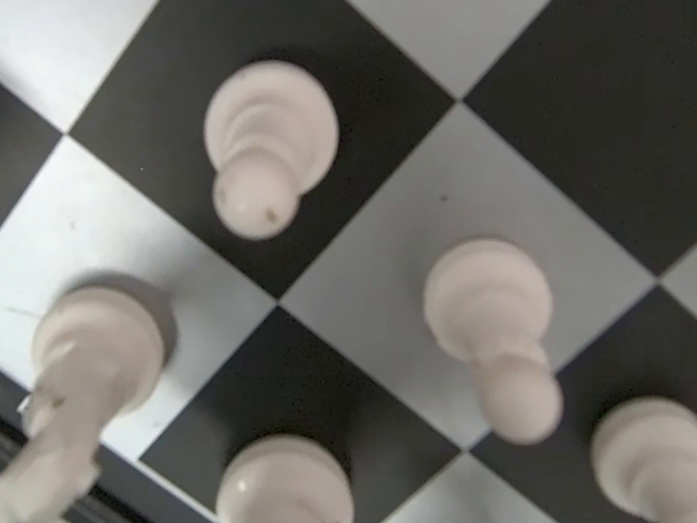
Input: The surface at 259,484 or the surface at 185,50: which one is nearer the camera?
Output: The nearer one is the surface at 185,50.
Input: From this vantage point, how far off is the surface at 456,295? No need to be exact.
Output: 0.09 meters, roughly.
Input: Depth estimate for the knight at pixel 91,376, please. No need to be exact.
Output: 0.09 meters or so.
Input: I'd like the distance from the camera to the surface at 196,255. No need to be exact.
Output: It's 0.10 meters away.
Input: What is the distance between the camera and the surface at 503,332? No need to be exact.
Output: The camera is 0.09 meters from the surface at 503,332.
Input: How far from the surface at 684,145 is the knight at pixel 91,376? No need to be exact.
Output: That's roughly 0.08 meters.
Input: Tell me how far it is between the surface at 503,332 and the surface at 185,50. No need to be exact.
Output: roughly 0.05 meters
